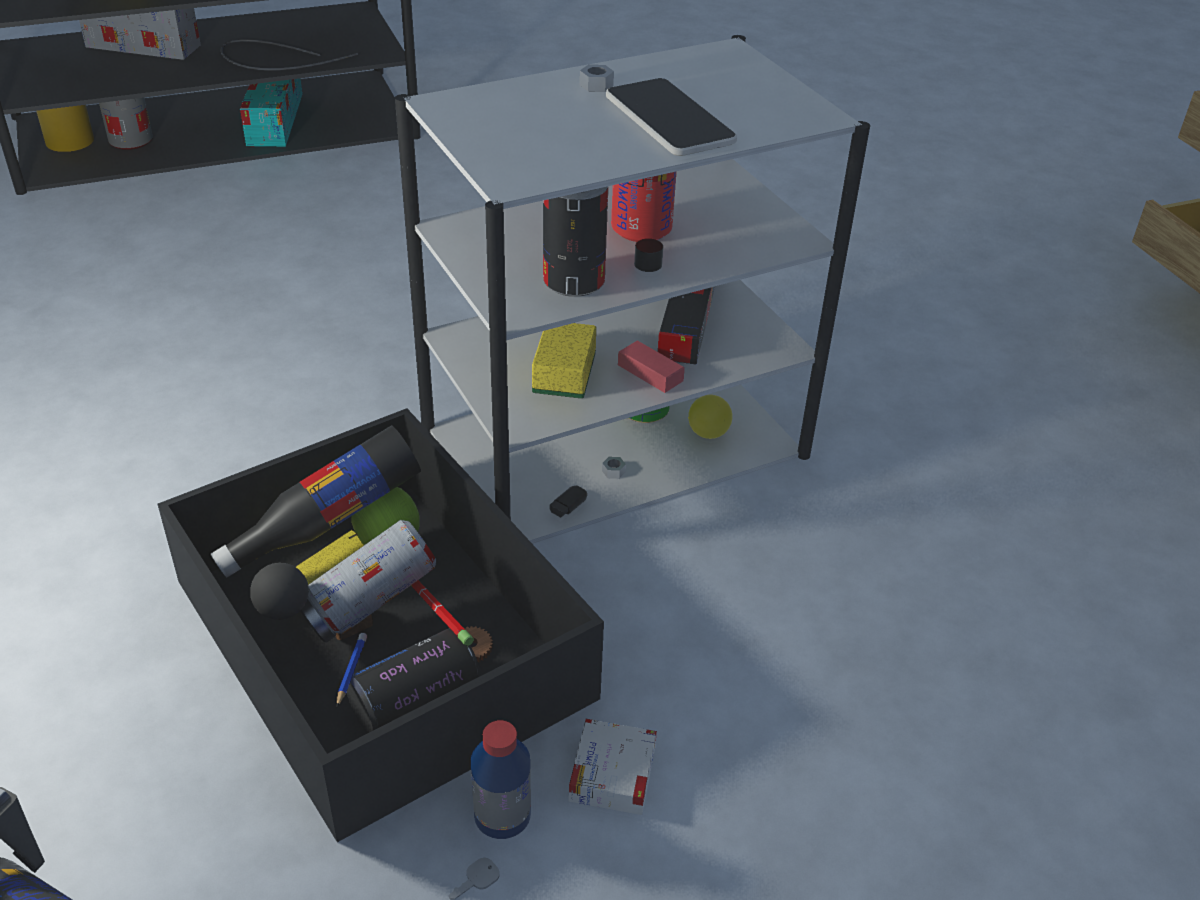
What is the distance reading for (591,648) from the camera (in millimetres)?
1239

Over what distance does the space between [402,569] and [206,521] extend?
0.819ft

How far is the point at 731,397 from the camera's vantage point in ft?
5.537

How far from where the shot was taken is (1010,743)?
1275mm

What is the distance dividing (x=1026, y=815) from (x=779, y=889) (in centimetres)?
26.2

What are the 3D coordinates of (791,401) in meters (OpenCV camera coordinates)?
(0.259, -0.066, 1.696)

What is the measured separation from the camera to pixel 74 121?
213.4 cm

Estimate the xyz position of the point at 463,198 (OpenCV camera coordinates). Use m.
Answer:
(-0.228, -0.419, 2.090)

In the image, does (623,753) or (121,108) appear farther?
(121,108)

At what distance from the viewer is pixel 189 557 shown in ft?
4.210

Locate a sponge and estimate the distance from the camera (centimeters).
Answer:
[564, 360], 142.0 centimeters

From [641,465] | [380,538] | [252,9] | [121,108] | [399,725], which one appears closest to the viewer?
[399,725]

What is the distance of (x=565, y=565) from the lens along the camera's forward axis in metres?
1.449

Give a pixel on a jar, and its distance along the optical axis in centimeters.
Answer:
(367, 580), 127.7 centimeters

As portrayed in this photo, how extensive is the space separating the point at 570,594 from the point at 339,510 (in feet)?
0.881

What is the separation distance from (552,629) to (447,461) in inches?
8.96

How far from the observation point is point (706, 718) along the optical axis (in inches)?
50.72

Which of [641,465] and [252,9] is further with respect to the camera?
[252,9]

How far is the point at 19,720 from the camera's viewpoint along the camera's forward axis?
1.261 meters
